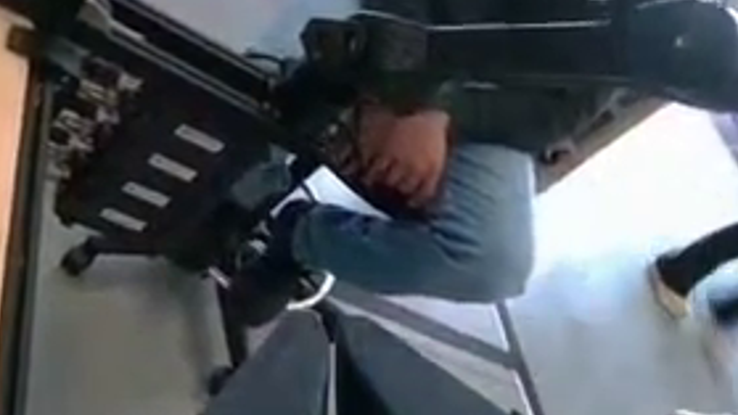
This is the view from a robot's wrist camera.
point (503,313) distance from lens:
2.6 m
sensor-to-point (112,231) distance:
0.8 m
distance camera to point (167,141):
0.7 m
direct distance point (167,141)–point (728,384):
3.2 m
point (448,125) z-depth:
1.3 m
